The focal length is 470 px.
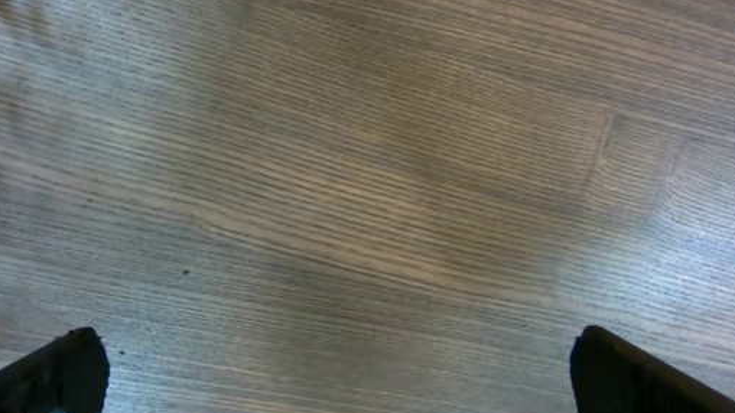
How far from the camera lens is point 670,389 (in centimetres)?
7.2

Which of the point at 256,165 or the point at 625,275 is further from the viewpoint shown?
the point at 625,275

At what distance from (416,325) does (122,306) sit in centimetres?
12.9

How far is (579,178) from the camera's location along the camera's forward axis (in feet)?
0.710

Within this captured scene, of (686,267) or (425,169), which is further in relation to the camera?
(686,267)

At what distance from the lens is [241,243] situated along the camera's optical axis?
199 millimetres

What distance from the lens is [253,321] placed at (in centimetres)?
20.6

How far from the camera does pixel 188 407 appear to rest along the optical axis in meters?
0.208

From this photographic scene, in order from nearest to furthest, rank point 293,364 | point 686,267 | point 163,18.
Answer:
point 163,18 < point 293,364 < point 686,267

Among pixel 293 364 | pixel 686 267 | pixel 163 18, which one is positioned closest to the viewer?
pixel 163 18

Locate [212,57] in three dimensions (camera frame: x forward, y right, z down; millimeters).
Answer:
(183, -62, -60)

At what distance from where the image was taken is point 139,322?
0.198 metres

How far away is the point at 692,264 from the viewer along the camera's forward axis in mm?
233

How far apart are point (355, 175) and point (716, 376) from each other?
21.1 cm

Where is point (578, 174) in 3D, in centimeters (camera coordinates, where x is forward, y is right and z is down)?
(21.6, 9.5, -1.5)

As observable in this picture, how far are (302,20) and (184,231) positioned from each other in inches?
3.94

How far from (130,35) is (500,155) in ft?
0.530

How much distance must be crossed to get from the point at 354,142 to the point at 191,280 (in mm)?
91

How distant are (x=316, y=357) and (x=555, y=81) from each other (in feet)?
0.529

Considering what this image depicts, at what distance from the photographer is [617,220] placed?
223 mm

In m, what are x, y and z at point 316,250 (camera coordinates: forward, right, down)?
(0.204, -0.022, 0.019)

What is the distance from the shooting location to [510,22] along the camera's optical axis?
0.199 metres
